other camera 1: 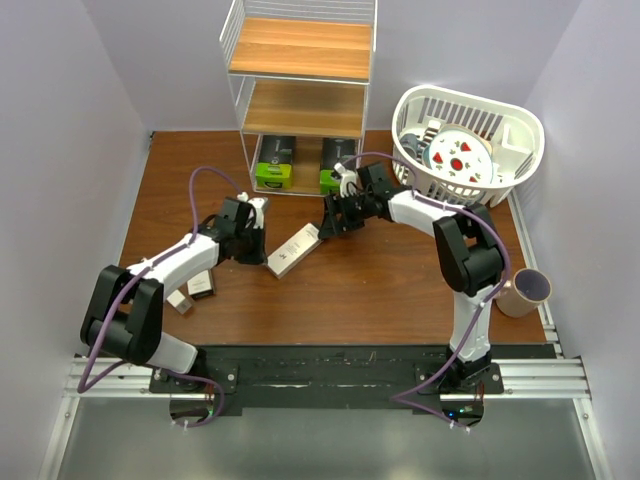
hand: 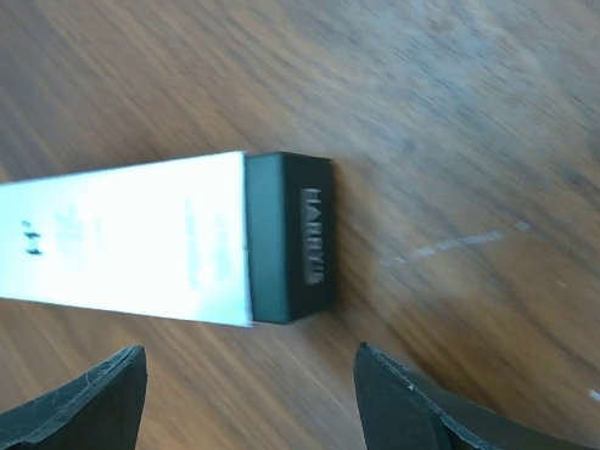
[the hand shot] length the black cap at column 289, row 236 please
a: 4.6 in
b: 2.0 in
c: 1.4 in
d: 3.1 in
b
